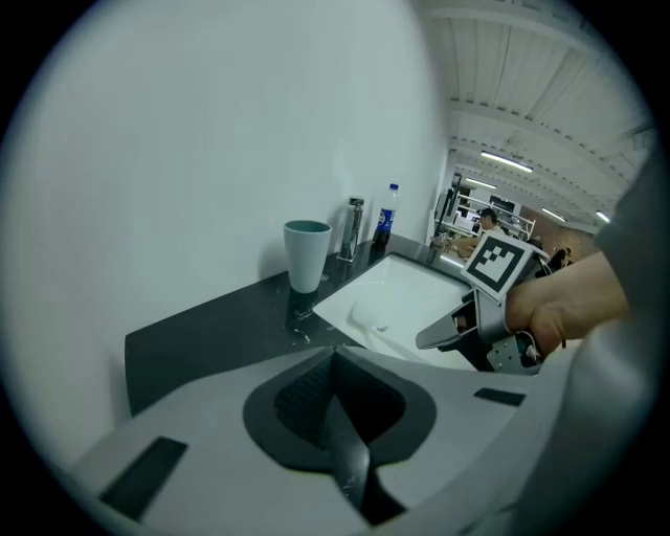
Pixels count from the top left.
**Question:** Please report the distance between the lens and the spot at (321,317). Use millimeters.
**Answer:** about 303 millimeters

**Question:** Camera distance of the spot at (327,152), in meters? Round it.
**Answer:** about 0.35 meters

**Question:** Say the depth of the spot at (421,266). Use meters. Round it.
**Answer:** about 0.60 meters

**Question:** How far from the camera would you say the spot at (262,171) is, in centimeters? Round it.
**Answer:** about 25 centimeters

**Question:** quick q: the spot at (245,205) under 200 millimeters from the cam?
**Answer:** no

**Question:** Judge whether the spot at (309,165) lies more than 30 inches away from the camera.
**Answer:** no

